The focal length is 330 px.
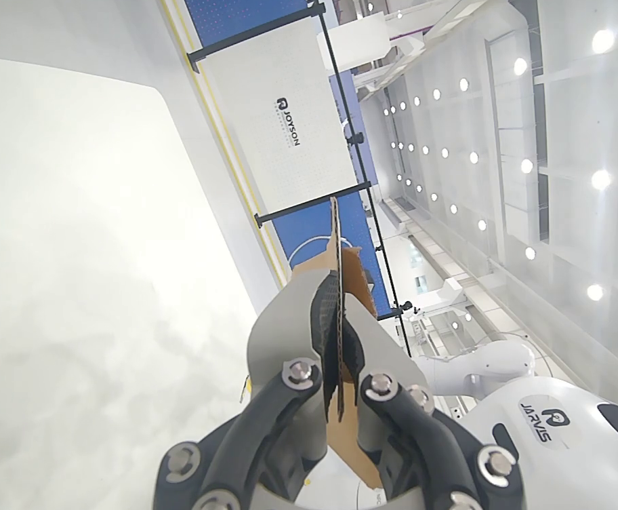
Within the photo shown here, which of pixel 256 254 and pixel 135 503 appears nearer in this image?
pixel 135 503

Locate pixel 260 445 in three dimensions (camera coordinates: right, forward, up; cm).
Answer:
(-1.1, 6.9, -4.3)

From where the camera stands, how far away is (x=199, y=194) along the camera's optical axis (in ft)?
2.521

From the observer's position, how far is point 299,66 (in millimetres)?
2872

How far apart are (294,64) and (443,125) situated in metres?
5.241

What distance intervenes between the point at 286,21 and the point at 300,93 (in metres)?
0.518

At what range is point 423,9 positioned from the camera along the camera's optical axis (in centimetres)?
514.8

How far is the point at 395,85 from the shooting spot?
7898 mm

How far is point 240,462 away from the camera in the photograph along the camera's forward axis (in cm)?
6.4

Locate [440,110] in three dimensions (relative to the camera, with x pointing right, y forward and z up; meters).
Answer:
(2.776, 6.951, 3.050)

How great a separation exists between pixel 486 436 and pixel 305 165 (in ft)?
9.548

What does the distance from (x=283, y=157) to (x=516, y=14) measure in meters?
4.241

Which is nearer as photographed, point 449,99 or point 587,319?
point 587,319

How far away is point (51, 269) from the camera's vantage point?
0.343m

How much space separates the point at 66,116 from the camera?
1.432 feet

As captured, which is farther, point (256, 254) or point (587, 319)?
point (587, 319)

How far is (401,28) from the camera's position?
5.369m
